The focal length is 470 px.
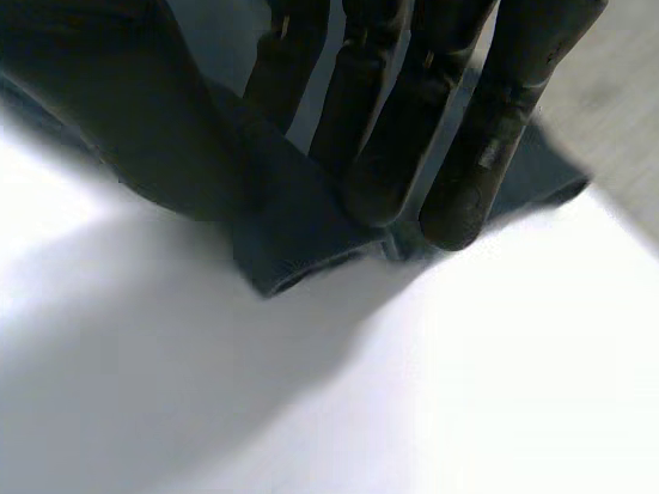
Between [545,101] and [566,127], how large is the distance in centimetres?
3.8

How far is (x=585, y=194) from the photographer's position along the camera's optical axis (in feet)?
1.67

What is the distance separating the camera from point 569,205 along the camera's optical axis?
0.46m

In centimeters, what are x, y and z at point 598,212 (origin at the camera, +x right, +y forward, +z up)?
(27.6, 49.5, 3.6)

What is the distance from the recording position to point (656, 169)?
1.656ft

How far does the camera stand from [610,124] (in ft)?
1.69

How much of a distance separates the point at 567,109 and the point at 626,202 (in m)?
0.12

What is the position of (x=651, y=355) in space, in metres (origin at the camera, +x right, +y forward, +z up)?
(0.219, 0.331, -0.074)

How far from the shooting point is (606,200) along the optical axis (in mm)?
535

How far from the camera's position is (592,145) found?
53.1cm

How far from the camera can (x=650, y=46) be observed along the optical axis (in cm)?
47.7

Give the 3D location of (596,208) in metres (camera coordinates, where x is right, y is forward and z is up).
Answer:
(0.277, 0.501, 0.040)

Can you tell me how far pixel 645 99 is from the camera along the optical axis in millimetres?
492

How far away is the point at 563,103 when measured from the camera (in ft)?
1.75

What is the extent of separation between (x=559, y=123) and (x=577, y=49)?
0.08 metres

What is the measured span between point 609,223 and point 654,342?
17.9 cm
